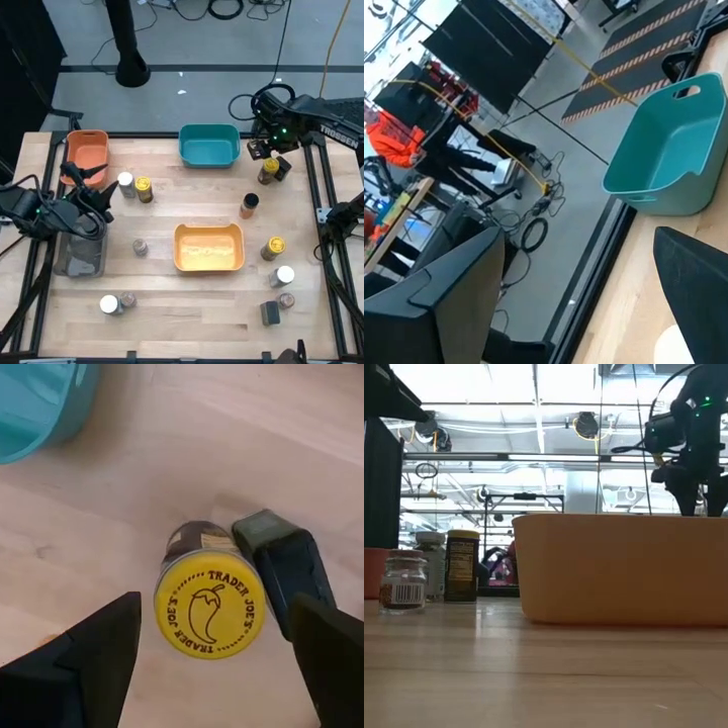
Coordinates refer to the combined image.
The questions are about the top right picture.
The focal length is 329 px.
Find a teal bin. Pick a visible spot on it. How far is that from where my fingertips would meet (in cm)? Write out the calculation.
Where the fingertips would meet: at (583, 242), depth ≈ 11.0 cm
Teal bin: at (670, 147), depth ≈ 54.8 cm
Forward = object depth - fingertip depth = 54.8 - 11.0 = 43.8 cm
Right of the fingertips ≈ 18.8 cm
Down from the fingertips ≈ -8.3 cm
Total distance = √(forward² + right² + down²) = √(43.8² + 18.8² + (-8.3)²) = 48.4 cm
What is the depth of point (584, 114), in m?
3.201
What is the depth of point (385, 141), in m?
2.849
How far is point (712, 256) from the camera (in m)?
0.079
